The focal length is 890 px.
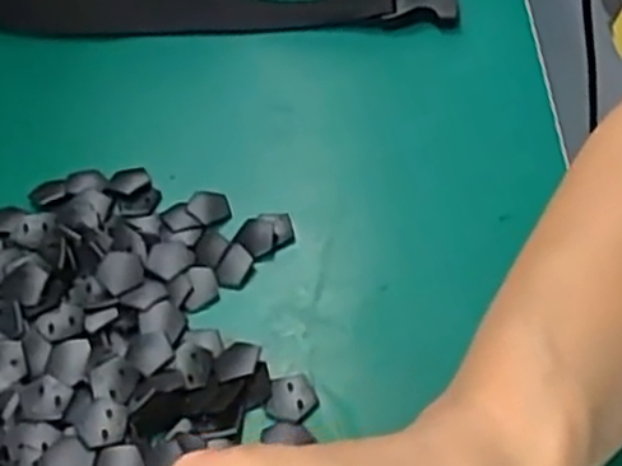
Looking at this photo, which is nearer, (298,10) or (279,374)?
(279,374)

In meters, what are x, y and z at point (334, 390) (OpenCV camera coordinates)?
(0.009, 0.057, 0.332)

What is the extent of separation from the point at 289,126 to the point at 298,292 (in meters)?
0.10

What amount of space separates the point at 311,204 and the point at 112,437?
13.1 cm

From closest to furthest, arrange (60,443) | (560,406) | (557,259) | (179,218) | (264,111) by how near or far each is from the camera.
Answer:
(560,406), (557,259), (60,443), (179,218), (264,111)

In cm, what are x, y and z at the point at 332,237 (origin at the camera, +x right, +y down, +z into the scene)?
(0.9, 0.1, 37.7)

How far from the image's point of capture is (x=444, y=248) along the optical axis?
37.1cm

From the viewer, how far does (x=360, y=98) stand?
427 millimetres

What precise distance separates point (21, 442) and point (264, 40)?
236mm

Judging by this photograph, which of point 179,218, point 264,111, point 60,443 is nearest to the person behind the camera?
point 60,443

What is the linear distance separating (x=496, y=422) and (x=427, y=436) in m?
0.02

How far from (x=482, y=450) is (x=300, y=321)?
152mm

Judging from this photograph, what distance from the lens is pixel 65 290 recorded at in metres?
0.36

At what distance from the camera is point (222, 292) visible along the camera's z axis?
36.2cm

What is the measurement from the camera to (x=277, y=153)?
1.356 feet

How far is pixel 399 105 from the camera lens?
423 mm

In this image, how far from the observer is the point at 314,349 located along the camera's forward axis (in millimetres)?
344

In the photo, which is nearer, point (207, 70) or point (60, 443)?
point (60, 443)

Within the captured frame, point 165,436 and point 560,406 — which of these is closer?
point 560,406

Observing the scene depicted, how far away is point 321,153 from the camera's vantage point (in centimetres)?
41.1

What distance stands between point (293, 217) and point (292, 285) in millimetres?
35

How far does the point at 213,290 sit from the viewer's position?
361 millimetres

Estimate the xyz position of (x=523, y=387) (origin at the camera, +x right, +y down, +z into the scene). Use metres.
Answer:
(0.052, 0.038, 0.222)
